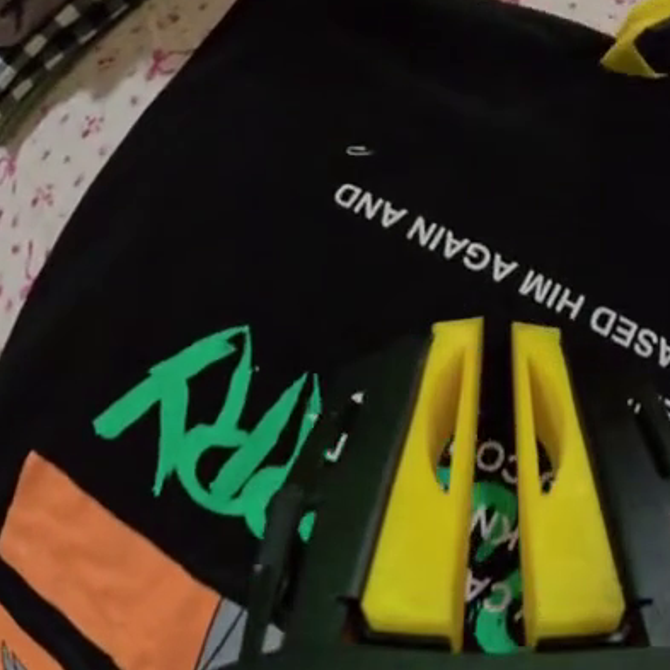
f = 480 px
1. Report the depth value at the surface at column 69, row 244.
21.1 centimetres
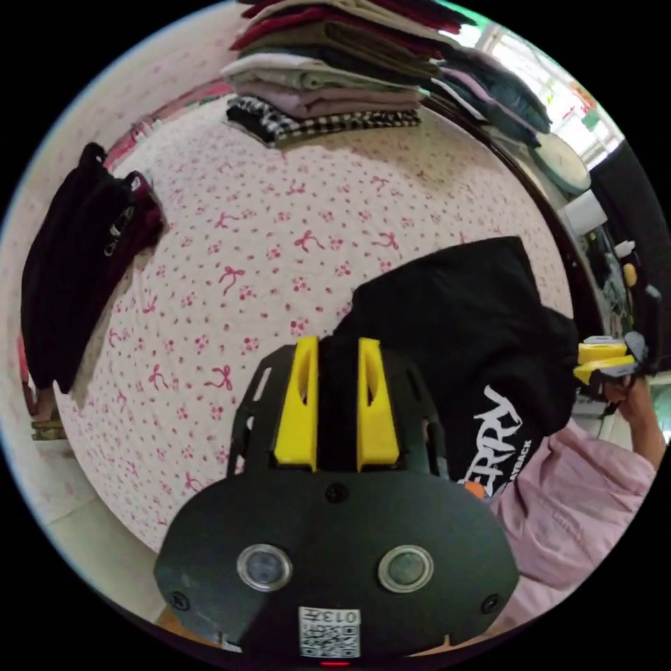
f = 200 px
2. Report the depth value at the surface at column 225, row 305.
17.7 centimetres
